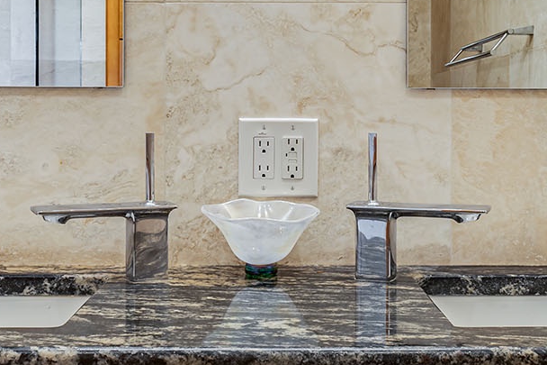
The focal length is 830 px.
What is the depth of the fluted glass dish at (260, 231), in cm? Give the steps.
Edge pixels: (200, 209), (318, 215)
Actual size ≈ 17.9 cm
Apparent size = √((318 - 200)² + (215 - 209)²) = 118 px
Distance = focal length × actual size / apparent size = 830 × 17.9 / 118 = 125.9 cm
